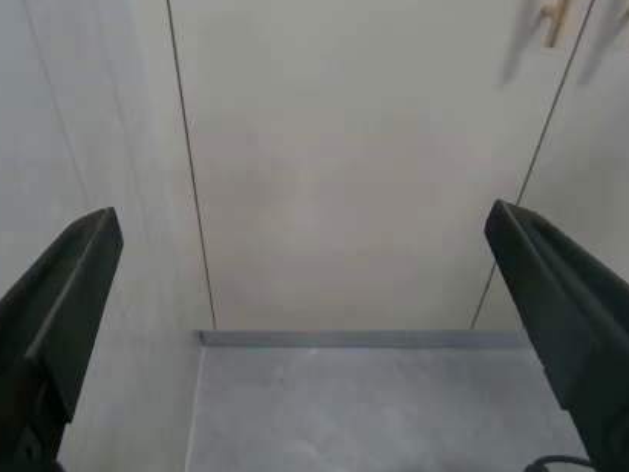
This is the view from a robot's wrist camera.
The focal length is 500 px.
[request] Distance of the spot at <320, 423> relative to the spot at <25, 183>?
(A) 62.6 cm
(B) 39.4 cm
[reply] (A) 62.6 cm
[request] Is it the spot at <534, 141> or the spot at <320, 423> that's closer to the camera?
(A) the spot at <534, 141>
(B) the spot at <320, 423>
[reply] (A) the spot at <534, 141>
[request] In this image, which is closer: the spot at <427, 34> or the spot at <25, 183>?
(A) the spot at <25, 183>
(B) the spot at <427, 34>
[reply] (A) the spot at <25, 183>
[request] depth from camera for the spot at <417, 380>
(A) 139.5 cm
(B) 83.5 cm
[reply] (B) 83.5 cm
[request] Which is the more faraway one, the spot at <78, 137> or the spot at <172, 265>?
(A) the spot at <172, 265>
(B) the spot at <78, 137>
[reply] (A) the spot at <172, 265>
